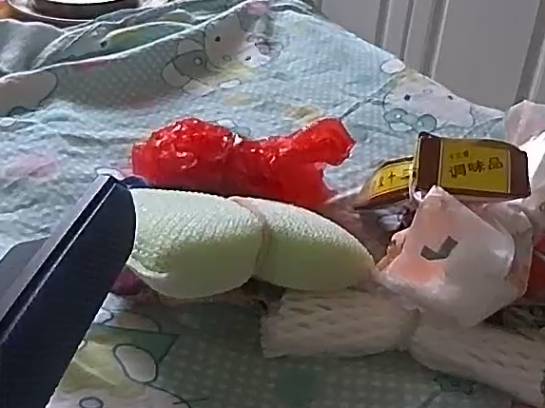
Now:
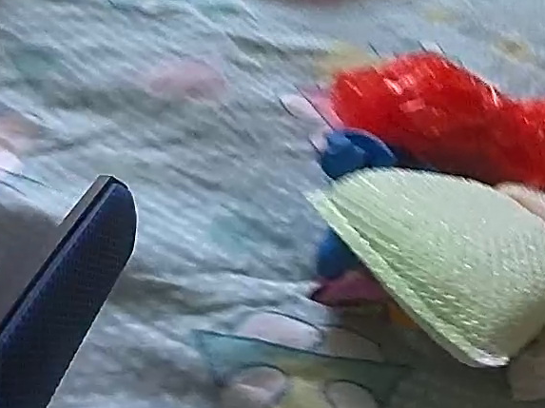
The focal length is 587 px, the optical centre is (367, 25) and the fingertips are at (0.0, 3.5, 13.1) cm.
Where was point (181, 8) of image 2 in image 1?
[28, 121]
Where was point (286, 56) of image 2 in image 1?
[105, 144]
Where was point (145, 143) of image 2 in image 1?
[1, 209]
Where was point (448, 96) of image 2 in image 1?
[193, 142]
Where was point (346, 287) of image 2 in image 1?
[122, 279]
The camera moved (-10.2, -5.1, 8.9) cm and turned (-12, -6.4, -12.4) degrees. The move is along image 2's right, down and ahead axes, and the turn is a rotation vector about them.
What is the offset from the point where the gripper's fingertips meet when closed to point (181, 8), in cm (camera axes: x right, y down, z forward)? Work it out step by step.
Same point in image 1: (28, 121)
Lens distortion: too large to triangulate
Depth by eye ≈ 31.1 cm
Right of the camera ≈ -10.2 cm
Down from the camera ≈ -0.9 cm
From the fingertips = (right, down, depth) - fingertips = (-10.2, -0.9, 31.1) - (0.0, 3.5, 13.1) = (-10.2, -4.4, 18.0) cm
Between the fingers? no
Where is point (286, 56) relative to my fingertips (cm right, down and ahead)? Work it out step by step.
Same point in image 1: (105, 144)
Lens distortion: too large to triangulate
Depth by eye ≈ 31.4 cm
Right of the camera = (x - centre x) · depth / focal length = (286 - 367) · 31.4 / 587 = -4.3 cm
Down from the camera = (y - centre y) · depth / focal length = (56 - 25) · 31.4 / 587 = 1.7 cm
From the fingertips = (right, down, depth) - fingertips = (-4.3, 1.7, 31.4) - (0.0, 3.5, 13.1) = (-4.3, -1.8, 18.3) cm
Between the fingers? no
